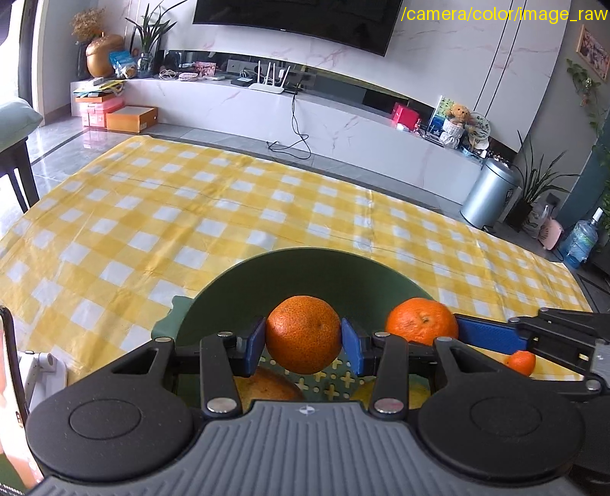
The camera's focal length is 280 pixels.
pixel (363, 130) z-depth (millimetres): 1496
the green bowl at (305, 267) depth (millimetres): 221
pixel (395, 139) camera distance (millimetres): 1501
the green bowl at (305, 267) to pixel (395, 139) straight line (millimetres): 1542
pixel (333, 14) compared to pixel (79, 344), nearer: pixel (79, 344)
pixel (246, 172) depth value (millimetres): 450
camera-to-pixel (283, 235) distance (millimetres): 353
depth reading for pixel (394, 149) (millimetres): 1542
